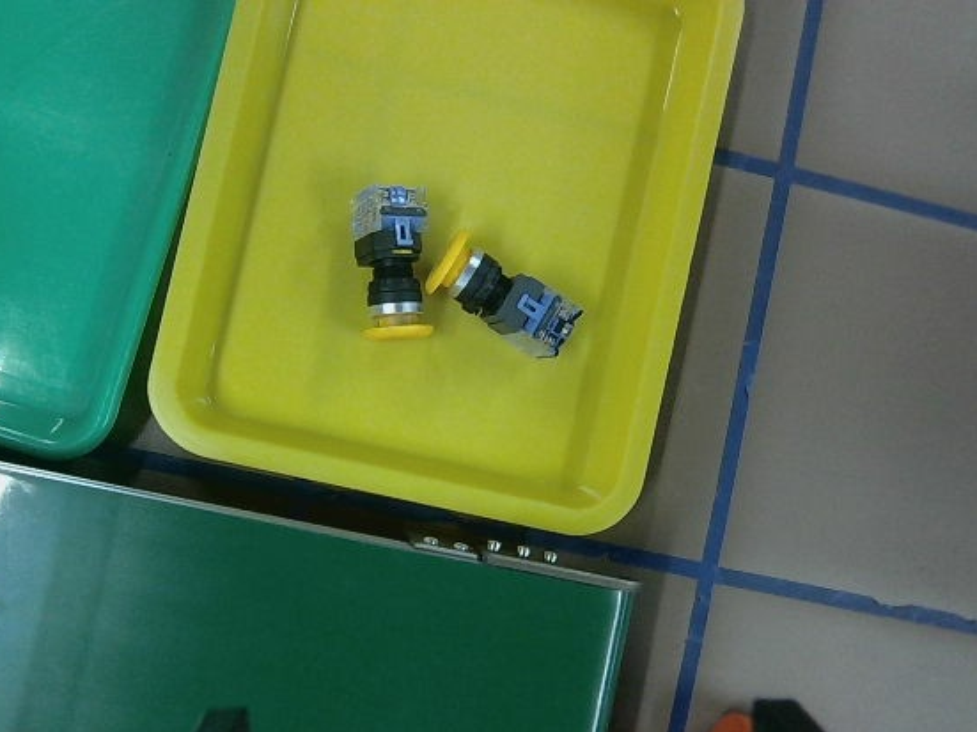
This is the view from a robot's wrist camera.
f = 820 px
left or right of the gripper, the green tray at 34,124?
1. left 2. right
1

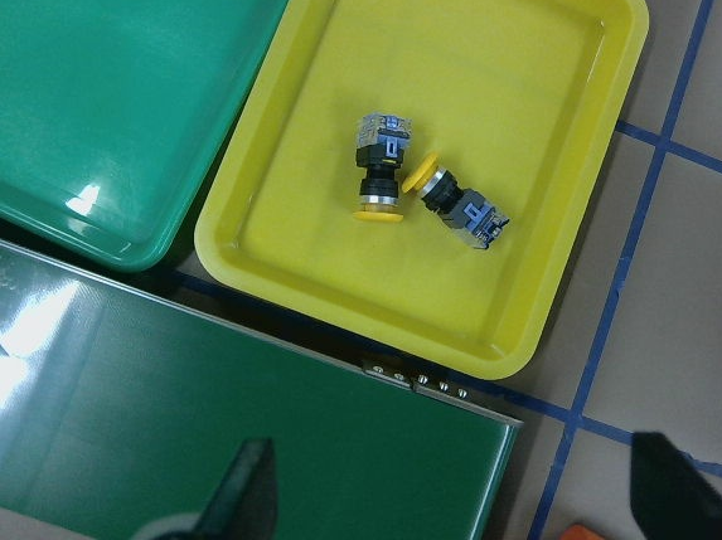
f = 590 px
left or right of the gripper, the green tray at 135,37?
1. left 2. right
1

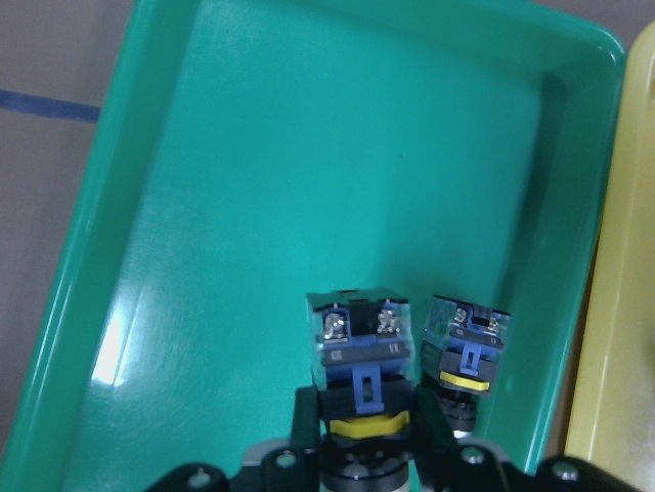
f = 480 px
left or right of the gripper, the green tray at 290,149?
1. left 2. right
1

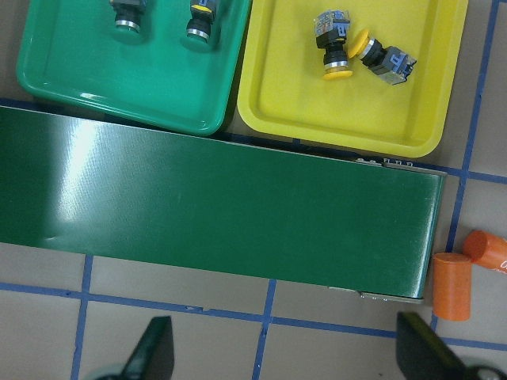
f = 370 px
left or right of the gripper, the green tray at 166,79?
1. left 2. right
1

